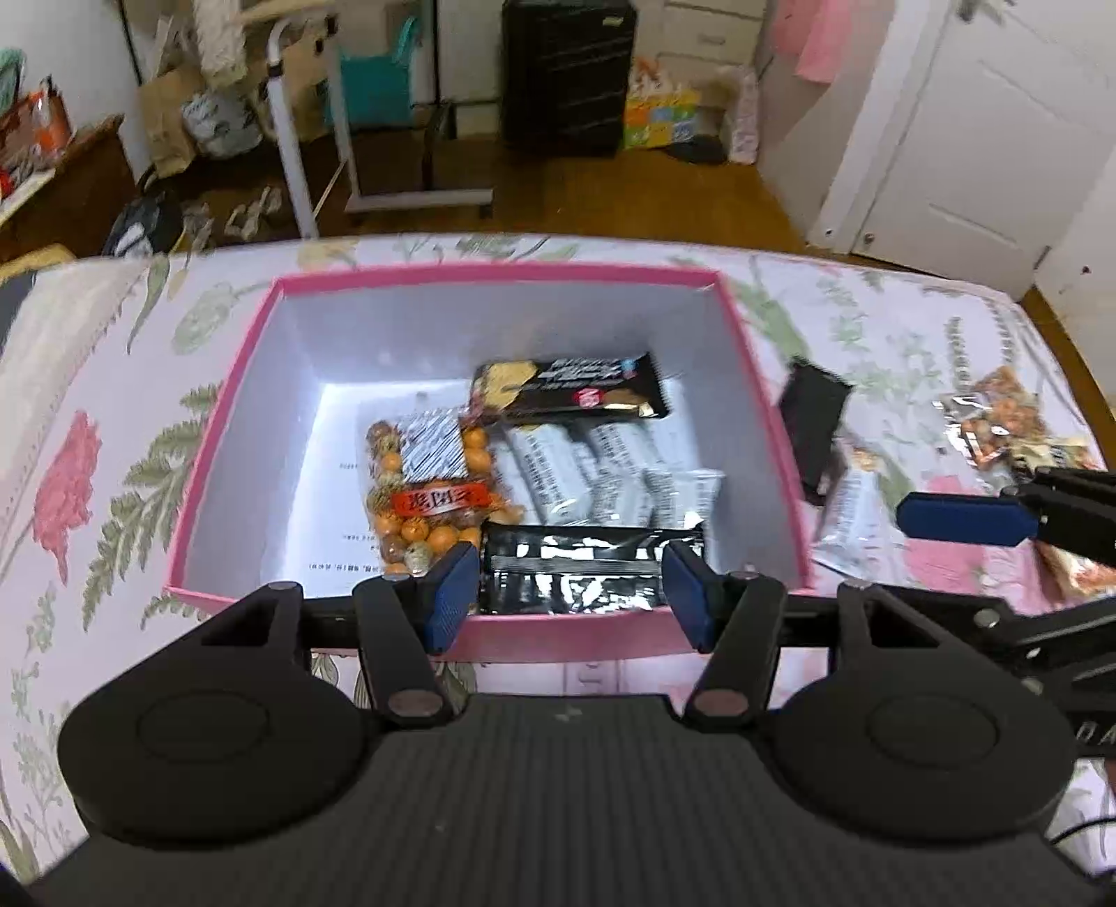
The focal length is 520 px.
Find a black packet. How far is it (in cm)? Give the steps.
Pixel: (521, 391)
Edges: (471, 393), (660, 385)
Size in pixels = √((660 - 471)² + (393 - 385)²) = 189 px
True size ≈ 12.6 cm
Distance = focal length × true size / size in pixels = 520 × 12.6 / 189 = 34.7 cm
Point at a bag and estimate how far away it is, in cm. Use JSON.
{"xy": [180, 86], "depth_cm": 91.9}
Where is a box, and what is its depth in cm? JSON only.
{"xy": [339, 345], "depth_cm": 33.6}
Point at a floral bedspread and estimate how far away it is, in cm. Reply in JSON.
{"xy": [808, 310], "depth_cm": 45.5}
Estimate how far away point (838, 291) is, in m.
0.484
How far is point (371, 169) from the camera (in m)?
1.260
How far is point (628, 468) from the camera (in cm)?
31.8
